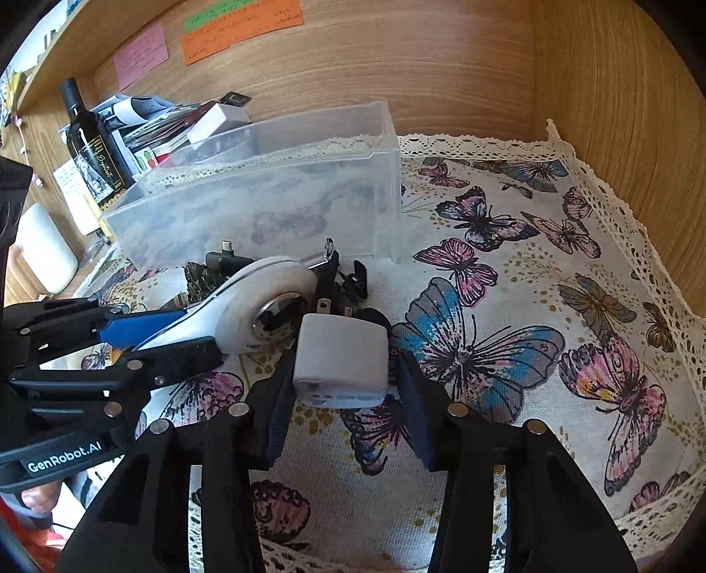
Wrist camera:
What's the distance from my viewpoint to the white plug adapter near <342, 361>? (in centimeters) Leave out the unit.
9.4
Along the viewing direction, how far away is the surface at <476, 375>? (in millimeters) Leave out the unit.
110
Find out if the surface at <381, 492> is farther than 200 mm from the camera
no
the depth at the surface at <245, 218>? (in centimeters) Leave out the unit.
16.1
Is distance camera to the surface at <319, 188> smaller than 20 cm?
yes
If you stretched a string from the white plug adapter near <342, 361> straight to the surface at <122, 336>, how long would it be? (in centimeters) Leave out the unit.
12.0
